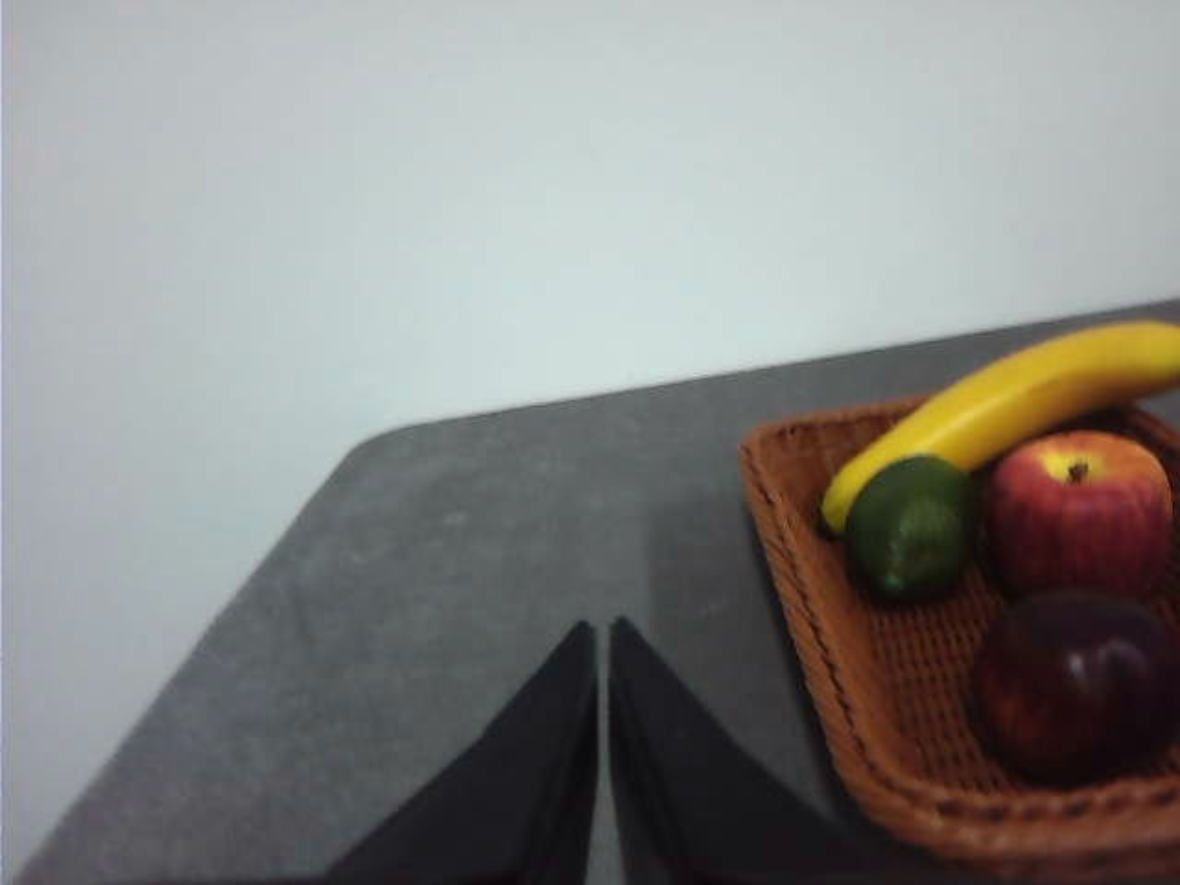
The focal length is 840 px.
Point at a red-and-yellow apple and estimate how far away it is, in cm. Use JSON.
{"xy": [1079, 511], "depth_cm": 32.5}
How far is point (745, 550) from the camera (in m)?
0.471
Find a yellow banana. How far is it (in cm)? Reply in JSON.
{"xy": [1005, 404], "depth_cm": 41.1}
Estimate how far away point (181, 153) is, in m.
0.671
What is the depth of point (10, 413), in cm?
75.9
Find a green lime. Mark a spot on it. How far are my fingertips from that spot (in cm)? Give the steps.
Where the fingertips would meet: pixel (610, 644), depth ≈ 12.3 cm
Green lime: pixel (908, 526), depth ≈ 36.1 cm
Ahead = object depth - fingertip depth = 36.1 - 12.3 = 23.8 cm
Right of the fingertips ≈ 13.0 cm
Down from the fingertips ≈ 0.6 cm
Straight-line distance = sqrt(ahead^2 + right^2 + down^2) = sqrt(23.8^2 + 13.0^2 + 0.6^2) = 27.1 cm
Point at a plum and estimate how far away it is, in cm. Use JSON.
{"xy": [1073, 684], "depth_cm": 25.9}
